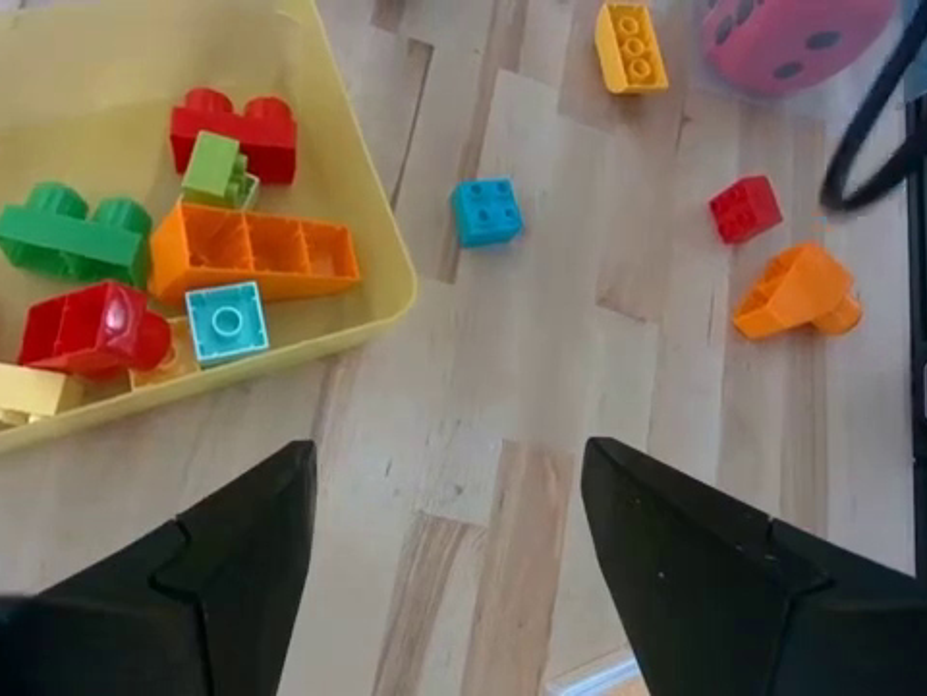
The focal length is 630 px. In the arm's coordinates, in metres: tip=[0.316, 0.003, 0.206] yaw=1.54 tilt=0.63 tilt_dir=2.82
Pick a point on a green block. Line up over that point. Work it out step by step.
Green block: at (60, 244)
Going straight down, the gripper lands at: (332, 497)
Error right in the image ≈ -0.134 m
Error up in the image ≈ 0.113 m
Image right, in the arm's axes = (cos(yaw), sin(yaw)) = (cos(1.54), sin(1.54)) = (0.031, 1.000)
Image up, in the arm's axes = (-sin(yaw), cos(yaw)) = (-1.000, 0.031)
Move = error right × image right + error up × image up = -0.134 × (0.031, 1.000) + 0.113 × (-1.000, 0.031) = (-0.117, -0.130) m
New position = tip + move = (0.316, 0.003) + (-0.117, -0.130) = (0.199, -0.127) m
Distance to move = √((-0.117)² + (-0.130)²) = 0.175 m
Lined up to begin with (within 0.02 m)? 0.175 ≥ 0.02, so no
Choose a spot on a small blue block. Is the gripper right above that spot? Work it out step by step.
Small blue block: at (224, 308)
Going straight down, the gripper lands at: (332, 497)
Error right in the image ≈ -0.056 m
Error up in the image ≈ 0.082 m
Image right, in the arm's axes = (cos(yaw), sin(yaw)) = (cos(1.54), sin(1.54)) = (0.031, 1.000)
Image up, in the arm's axes = (-sin(yaw), cos(yaw)) = (-1.000, 0.031)
Move = error right × image right + error up × image up = -0.056 × (0.031, 1.000) + 0.082 × (-1.000, 0.031) = (-0.084, -0.053) m
New position = tip + move = (0.316, 0.003) + (-0.084, -0.053) = (0.232, -0.050) m
Distance to move = √((-0.084)² + (-0.053)²) = 0.099 m
Lined up (within 0.02 m)? 0.099 ≥ 0.02, so no
